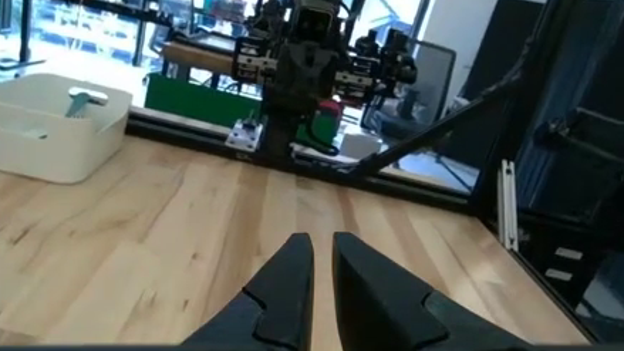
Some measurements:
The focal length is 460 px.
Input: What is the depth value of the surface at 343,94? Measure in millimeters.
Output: 599 mm.
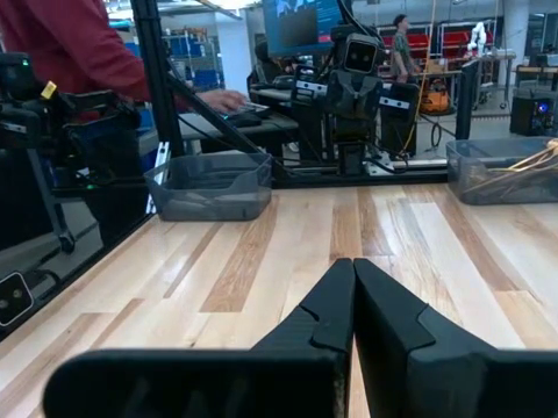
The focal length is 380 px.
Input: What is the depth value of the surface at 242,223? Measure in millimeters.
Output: 625 mm.
